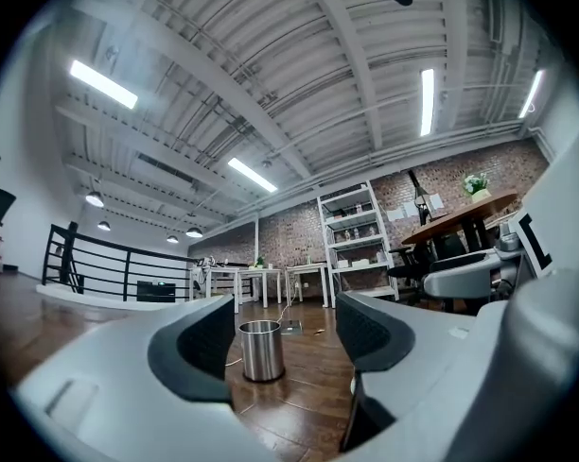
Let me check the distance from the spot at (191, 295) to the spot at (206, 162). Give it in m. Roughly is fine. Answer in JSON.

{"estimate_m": 2.7}

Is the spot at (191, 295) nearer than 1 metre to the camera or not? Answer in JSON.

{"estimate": false}

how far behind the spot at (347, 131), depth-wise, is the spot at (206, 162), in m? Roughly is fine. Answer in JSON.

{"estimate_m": 0.5}

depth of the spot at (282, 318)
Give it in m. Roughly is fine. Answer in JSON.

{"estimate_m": 1.7}

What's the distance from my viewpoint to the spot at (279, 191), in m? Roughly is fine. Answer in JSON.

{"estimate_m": 3.5}

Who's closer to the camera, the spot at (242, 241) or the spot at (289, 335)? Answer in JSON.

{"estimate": "spot at (289, 335)"}

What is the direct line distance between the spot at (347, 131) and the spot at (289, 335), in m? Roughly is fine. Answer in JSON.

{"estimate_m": 3.3}

